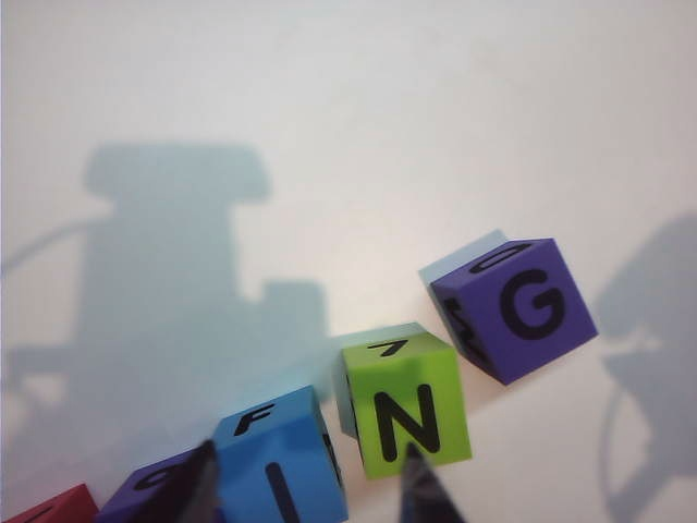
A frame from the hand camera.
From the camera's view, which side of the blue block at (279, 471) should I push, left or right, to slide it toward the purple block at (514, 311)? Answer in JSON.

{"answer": "left"}

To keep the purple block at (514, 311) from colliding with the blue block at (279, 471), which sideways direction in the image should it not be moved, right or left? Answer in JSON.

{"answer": "left"}

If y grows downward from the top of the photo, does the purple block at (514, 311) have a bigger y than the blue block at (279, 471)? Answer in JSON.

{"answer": "no"}

